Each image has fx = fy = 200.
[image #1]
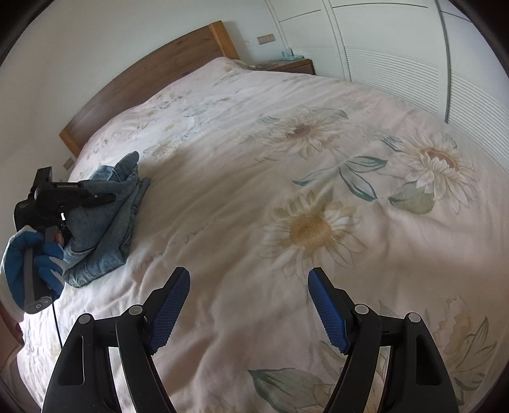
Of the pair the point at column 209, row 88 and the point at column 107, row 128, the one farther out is the point at column 107, row 128.
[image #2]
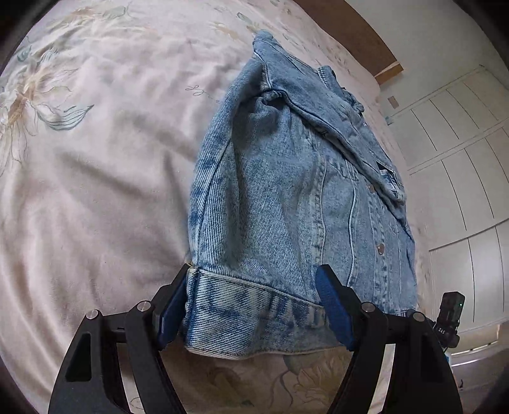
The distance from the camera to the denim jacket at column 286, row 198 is 15 centimetres.
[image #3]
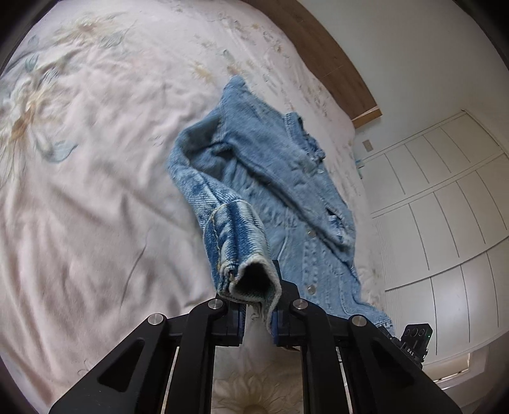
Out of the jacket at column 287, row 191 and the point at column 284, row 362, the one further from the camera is the jacket at column 287, row 191.
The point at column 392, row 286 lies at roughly 123 centimetres from the camera.
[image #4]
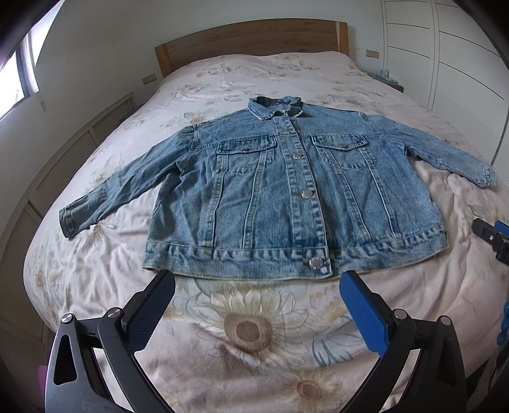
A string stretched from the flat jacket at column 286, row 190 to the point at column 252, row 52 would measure 172 centimetres.
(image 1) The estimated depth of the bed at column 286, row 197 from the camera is 21 centimetres.
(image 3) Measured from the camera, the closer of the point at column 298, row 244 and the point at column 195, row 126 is the point at column 195, row 126.
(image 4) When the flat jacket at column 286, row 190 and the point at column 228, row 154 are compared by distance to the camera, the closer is the flat jacket at column 286, row 190.
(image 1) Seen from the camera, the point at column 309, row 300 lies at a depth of 14 centimetres.
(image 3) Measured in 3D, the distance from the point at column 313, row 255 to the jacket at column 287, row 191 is 12 centimetres.
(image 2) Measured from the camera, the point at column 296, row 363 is 12 centimetres away.
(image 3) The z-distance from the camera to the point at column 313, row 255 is 33 centimetres.
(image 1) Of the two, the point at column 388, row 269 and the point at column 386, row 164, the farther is the point at column 386, row 164.
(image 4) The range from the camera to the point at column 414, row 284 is 18 centimetres.
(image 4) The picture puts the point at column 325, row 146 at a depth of 37 centimetres.
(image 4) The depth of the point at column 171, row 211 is 31 centimetres.
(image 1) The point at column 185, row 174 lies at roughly 32 centimetres from the camera.
